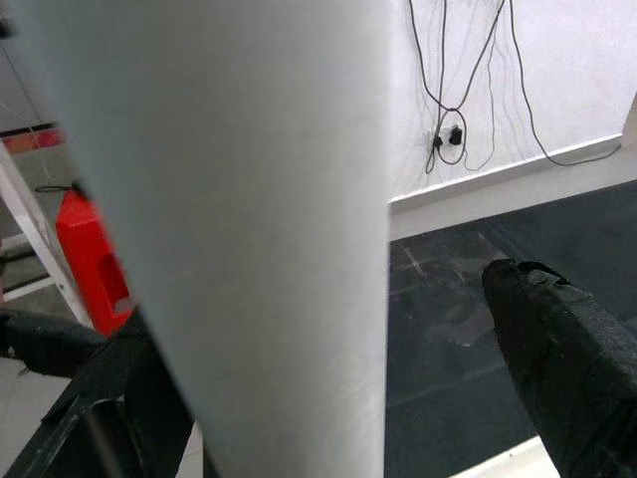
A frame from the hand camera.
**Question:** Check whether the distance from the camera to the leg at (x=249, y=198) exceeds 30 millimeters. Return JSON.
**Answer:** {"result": true}

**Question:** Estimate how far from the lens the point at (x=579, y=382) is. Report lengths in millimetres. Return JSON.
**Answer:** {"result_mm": 64}

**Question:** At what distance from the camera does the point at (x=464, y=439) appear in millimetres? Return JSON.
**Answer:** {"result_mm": 229}

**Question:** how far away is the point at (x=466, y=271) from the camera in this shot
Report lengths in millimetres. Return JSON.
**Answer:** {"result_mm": 354}

